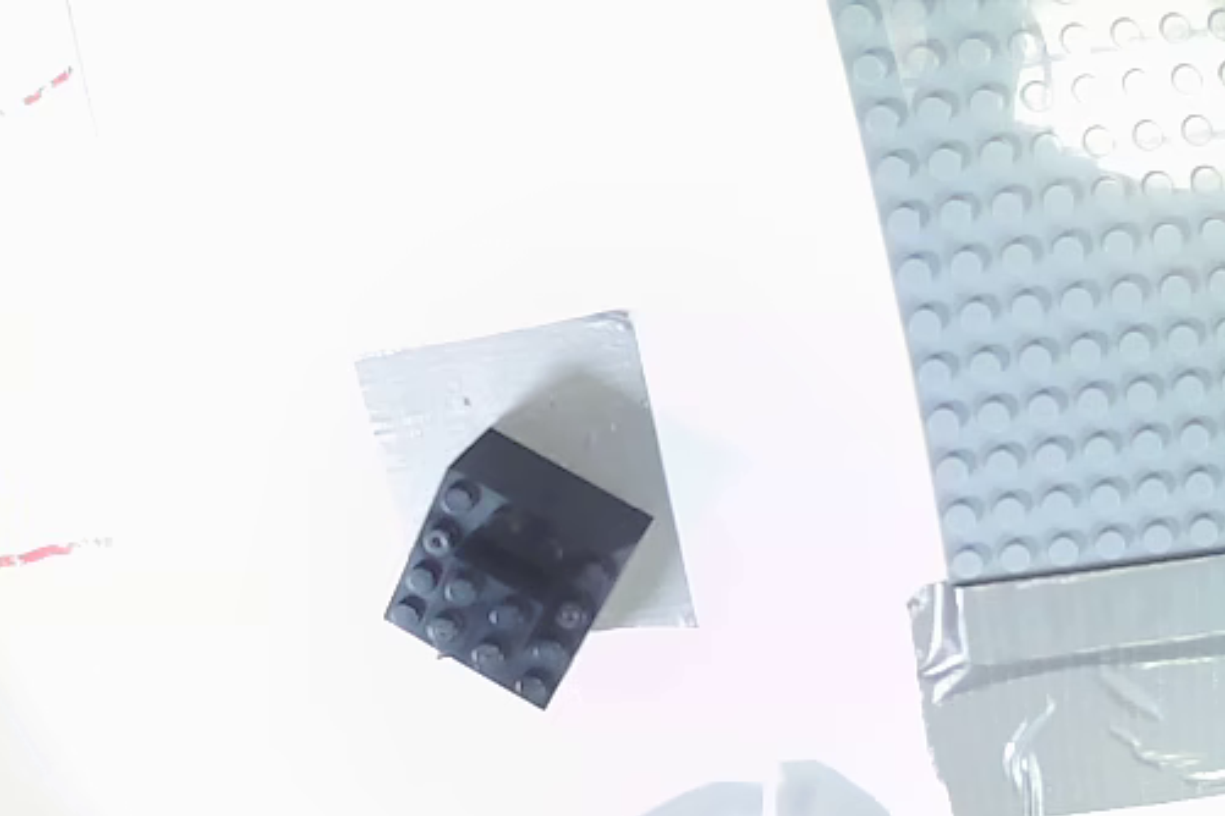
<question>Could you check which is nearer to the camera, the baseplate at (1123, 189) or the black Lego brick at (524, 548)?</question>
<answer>baseplate</answer>
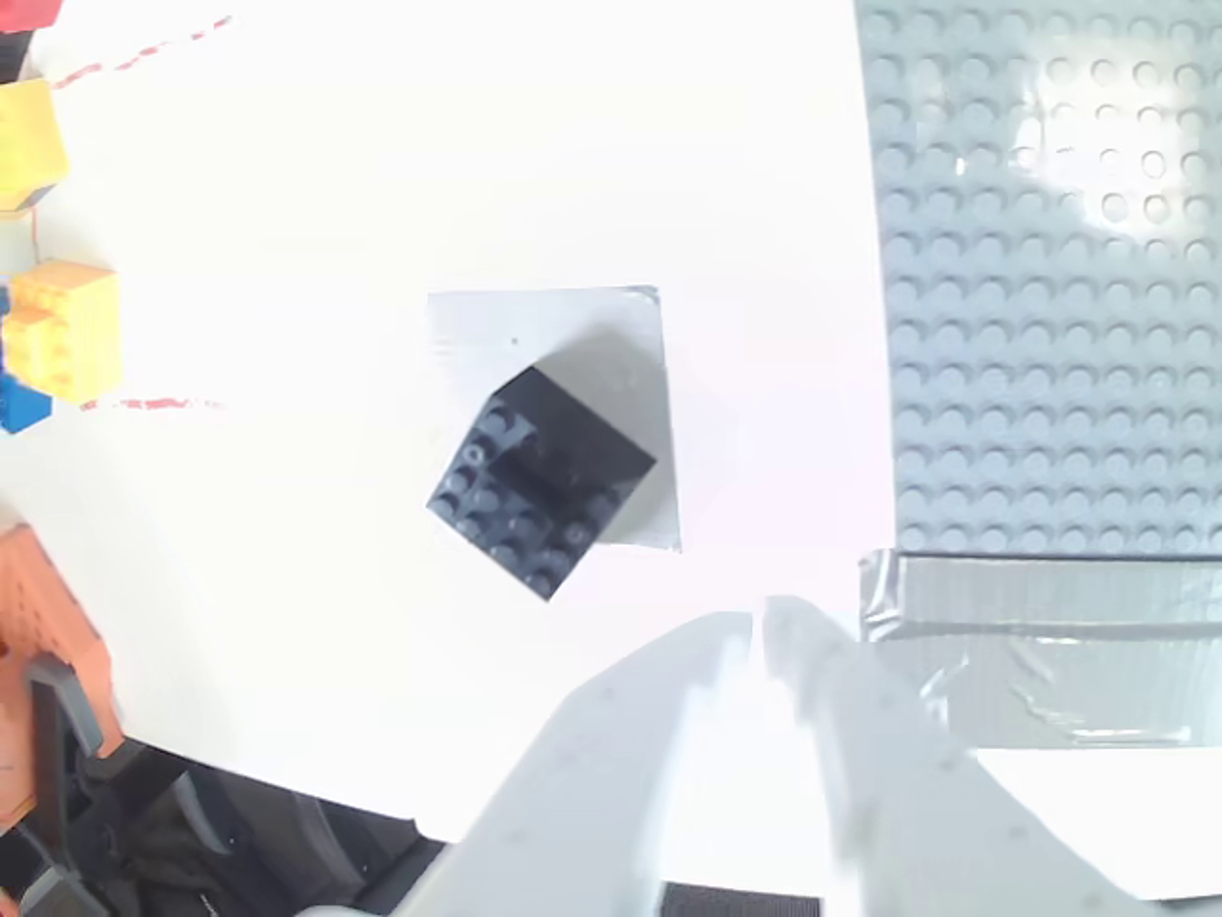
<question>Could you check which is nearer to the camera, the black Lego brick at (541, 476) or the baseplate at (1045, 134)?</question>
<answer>baseplate</answer>
